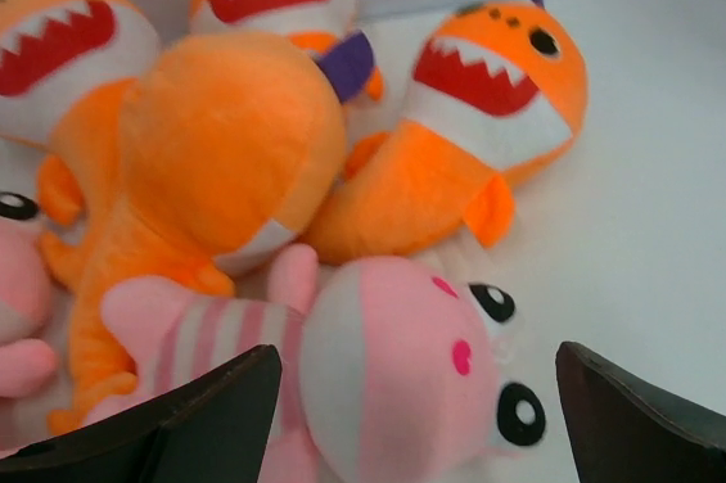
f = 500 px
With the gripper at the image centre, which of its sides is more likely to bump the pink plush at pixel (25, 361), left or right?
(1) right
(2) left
(2) left
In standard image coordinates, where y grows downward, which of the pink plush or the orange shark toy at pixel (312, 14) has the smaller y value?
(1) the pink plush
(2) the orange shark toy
(2) the orange shark toy
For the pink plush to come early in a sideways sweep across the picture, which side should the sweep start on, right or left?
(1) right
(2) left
(2) left
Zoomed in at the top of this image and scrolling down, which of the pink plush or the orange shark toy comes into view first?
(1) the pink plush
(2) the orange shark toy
(2) the orange shark toy
